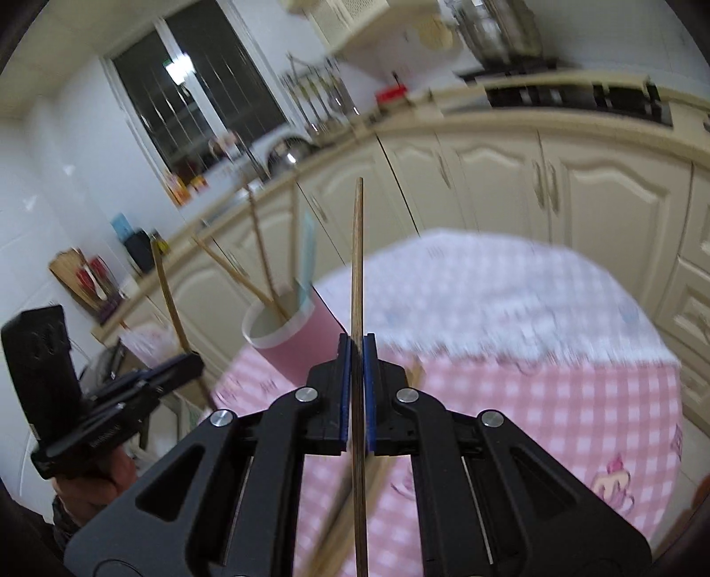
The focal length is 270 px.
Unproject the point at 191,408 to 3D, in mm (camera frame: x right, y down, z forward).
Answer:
(-722, 584, 921)

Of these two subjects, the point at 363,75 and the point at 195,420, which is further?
the point at 363,75

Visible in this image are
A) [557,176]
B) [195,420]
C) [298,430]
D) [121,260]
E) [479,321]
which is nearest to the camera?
[298,430]

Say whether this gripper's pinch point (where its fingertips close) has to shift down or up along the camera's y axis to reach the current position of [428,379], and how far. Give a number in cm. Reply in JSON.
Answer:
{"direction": "down", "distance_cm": 6.4}

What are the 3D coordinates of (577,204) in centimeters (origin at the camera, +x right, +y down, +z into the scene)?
(54.1, -16.8, 49.6)

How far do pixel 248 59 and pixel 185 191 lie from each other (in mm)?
942

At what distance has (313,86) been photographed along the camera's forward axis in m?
1.41

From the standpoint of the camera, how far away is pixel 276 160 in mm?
1307

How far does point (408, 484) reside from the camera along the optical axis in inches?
6.66

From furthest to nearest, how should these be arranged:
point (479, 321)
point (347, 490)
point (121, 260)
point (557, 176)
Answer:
point (121, 260), point (557, 176), point (479, 321), point (347, 490)

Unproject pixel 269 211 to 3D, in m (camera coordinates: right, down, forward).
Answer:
(-0.368, -0.256, 1.087)

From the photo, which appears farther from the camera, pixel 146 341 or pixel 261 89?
pixel 261 89

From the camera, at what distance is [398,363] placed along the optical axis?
0.27m

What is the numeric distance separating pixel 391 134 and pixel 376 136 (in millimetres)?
128

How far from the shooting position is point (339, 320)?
364 millimetres

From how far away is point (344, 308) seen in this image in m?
0.38

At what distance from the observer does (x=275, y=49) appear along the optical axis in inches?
47.71

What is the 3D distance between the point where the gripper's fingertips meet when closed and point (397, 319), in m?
0.20

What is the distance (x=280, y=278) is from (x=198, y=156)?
99.6cm

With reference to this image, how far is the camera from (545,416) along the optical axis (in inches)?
6.21

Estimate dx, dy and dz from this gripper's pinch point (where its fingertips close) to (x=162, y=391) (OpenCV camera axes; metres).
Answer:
(-0.130, 0.041, 0.005)

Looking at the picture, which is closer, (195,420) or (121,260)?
(195,420)

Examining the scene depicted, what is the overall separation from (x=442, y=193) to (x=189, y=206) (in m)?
1.41

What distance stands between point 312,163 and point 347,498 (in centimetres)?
113.9

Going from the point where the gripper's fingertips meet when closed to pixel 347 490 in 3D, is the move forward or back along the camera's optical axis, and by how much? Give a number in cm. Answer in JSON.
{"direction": "forward", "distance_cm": 5.2}

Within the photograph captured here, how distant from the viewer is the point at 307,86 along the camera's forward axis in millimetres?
1394

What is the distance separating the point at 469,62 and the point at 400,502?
1544 millimetres
